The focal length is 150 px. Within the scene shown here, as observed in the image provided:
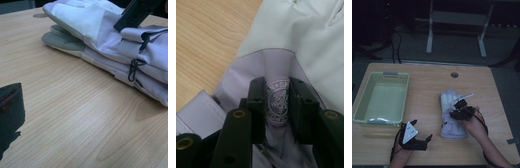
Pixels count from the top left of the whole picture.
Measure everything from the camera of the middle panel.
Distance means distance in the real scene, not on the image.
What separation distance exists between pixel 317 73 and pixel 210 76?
4.61 inches

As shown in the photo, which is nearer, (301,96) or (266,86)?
(301,96)

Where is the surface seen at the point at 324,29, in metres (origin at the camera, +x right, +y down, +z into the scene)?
(0.069, -0.058, 0.161)

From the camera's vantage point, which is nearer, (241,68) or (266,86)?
(266,86)

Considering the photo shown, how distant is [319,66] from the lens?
0.519 feet

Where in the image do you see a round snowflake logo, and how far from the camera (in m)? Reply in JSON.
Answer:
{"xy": [277, 105], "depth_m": 0.100}

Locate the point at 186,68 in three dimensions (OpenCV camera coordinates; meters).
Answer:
(-0.086, -0.018, 0.178)

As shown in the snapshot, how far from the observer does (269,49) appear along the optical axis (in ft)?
0.469

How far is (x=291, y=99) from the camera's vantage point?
0.316ft

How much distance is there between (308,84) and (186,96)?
13.3 centimetres

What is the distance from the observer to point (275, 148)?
0.099 meters

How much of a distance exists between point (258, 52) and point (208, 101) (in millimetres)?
73

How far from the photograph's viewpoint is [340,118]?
0.069m

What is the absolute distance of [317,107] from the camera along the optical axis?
0.077 metres

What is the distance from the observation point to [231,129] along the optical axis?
61 mm

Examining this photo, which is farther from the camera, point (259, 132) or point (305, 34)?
point (305, 34)

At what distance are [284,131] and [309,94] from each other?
33 millimetres

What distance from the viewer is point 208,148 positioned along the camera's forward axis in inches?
2.48
